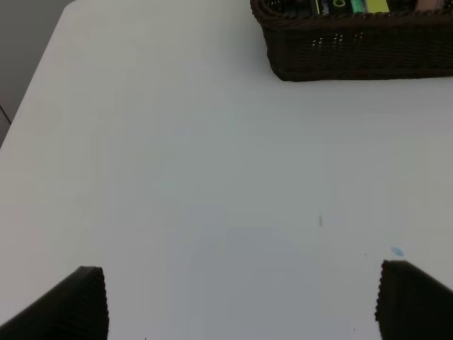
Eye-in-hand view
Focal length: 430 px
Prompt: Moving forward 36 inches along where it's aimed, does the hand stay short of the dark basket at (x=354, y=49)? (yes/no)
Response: No.

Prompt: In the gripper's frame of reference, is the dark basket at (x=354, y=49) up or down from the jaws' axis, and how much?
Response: 0.5 inches up.

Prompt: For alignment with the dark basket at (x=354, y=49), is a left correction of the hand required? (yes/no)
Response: No.

